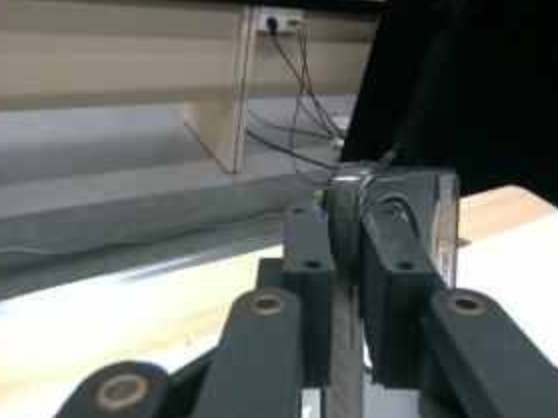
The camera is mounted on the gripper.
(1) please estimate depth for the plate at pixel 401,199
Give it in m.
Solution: 0.108 m
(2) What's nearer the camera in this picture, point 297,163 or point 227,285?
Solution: point 227,285
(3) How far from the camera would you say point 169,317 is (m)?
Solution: 0.382 m
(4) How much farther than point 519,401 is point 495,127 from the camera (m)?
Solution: 1.241 m
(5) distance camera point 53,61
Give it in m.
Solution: 1.340 m
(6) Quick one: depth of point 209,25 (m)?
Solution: 1.472 m
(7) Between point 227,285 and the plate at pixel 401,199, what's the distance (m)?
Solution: 0.335 m
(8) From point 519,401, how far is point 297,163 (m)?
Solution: 2.006 m
